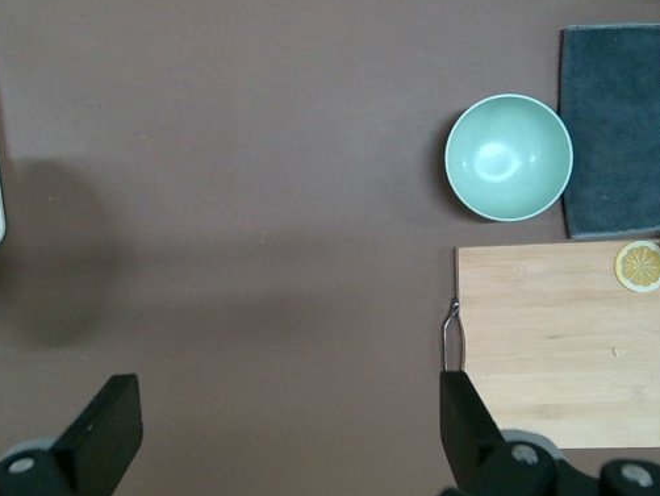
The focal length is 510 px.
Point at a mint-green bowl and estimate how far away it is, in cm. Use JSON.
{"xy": [508, 150], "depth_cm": 57.1}
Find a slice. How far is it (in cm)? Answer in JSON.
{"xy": [642, 265], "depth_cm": 56.5}
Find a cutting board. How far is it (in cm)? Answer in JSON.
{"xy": [572, 350], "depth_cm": 57.3}
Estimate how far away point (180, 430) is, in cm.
61.0
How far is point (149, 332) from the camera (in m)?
0.607
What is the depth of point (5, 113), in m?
0.607
